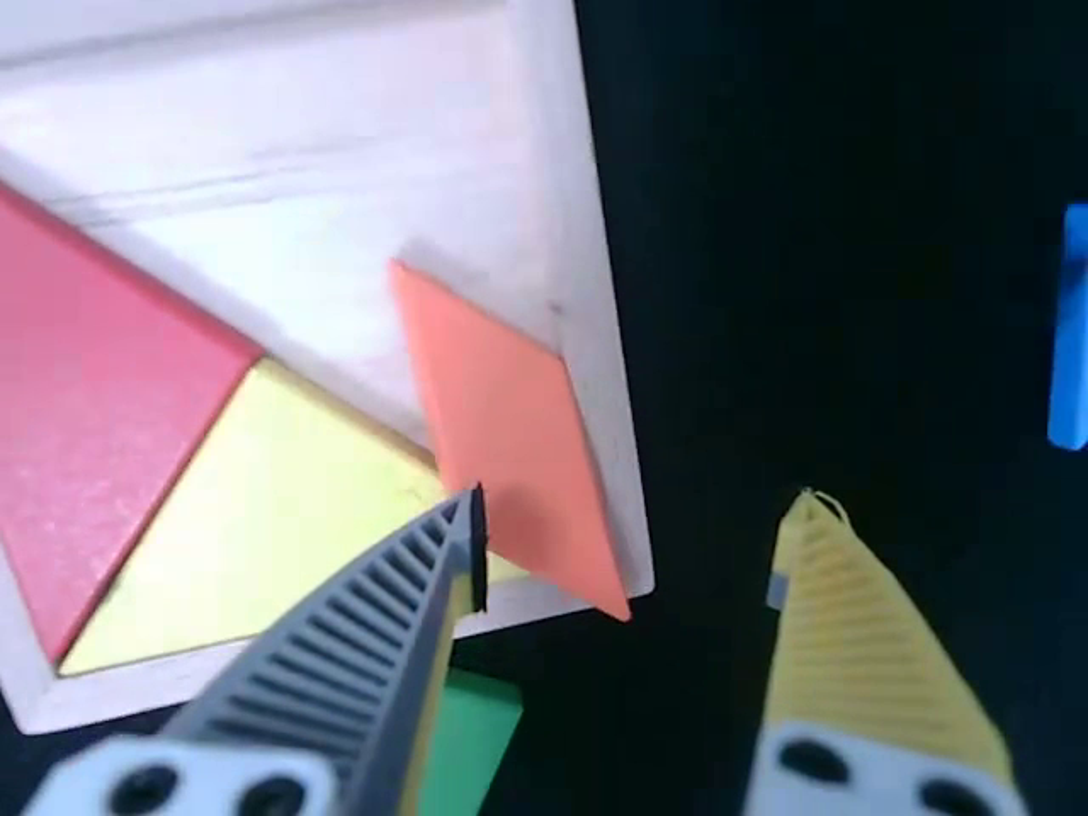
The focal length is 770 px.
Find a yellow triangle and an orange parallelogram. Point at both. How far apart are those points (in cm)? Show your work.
Yellow triangle: at (257, 526), depth ≈ 14.0 cm
Orange parallelogram: at (512, 441), depth ≈ 14.3 cm
Gap in the image plane ≈ 4.8 cm
Depth gap = 14.3 - 14.0 = 0.3 cm
Total distance = √(gap in the image plane² + depth gap²) = √(4.8² + 0.3²) = 4.8 cm
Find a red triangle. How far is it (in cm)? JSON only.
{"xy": [104, 391], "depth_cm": 12.8}
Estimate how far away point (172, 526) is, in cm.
13.7
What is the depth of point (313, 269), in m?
0.13
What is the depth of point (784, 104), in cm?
13.8
